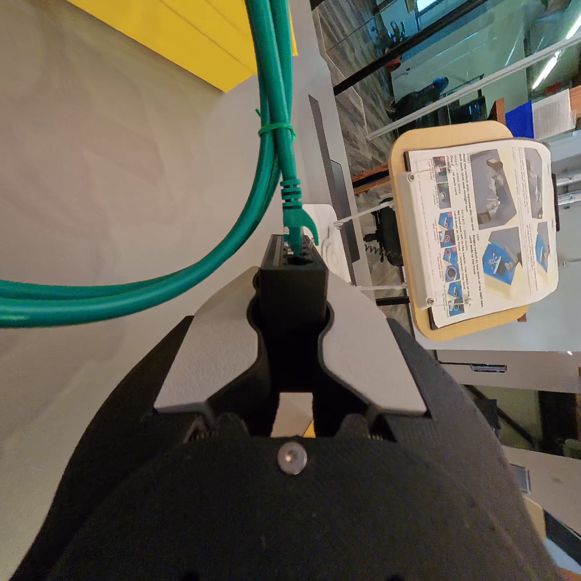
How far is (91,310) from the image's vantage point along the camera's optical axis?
0.220 feet

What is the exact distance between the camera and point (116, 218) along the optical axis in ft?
0.643

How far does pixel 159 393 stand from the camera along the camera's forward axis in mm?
65

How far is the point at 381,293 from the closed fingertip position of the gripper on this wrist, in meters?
3.469

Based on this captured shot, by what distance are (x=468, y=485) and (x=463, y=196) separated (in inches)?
18.49

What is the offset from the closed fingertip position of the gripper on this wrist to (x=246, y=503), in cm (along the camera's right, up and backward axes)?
(-0.8, -4.8, 10.0)

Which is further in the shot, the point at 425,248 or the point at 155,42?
the point at 425,248

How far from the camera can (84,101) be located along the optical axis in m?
0.187

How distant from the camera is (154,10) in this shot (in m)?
0.200

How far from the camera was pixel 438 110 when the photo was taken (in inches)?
180.36

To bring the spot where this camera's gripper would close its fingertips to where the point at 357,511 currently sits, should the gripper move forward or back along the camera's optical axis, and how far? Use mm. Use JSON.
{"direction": "back", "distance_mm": 101}

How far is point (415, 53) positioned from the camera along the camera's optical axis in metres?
4.969

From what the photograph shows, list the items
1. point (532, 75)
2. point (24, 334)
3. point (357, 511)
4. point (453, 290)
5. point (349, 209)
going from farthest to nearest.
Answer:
point (532, 75)
point (349, 209)
point (453, 290)
point (24, 334)
point (357, 511)

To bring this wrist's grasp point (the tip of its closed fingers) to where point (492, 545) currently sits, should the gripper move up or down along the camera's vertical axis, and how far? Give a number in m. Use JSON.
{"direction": "down", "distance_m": 0.051}

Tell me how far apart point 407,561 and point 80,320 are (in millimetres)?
88

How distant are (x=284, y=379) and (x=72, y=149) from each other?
224 mm

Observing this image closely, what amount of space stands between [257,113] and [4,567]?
1.566 ft

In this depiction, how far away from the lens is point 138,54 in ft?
0.744

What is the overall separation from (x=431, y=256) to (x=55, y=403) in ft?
1.501

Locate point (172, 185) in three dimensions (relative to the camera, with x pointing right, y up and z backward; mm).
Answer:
(-116, 103, -240)

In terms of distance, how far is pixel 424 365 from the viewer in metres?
0.074

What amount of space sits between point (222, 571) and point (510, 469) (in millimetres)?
59

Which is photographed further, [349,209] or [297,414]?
[349,209]

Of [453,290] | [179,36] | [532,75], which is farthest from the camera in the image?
[532,75]

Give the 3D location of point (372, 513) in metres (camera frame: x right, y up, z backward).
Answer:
(0.014, -0.039, -0.042)

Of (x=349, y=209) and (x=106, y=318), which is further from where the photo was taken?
(x=349, y=209)

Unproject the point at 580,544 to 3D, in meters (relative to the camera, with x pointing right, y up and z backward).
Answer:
(1.899, -1.663, -1.597)
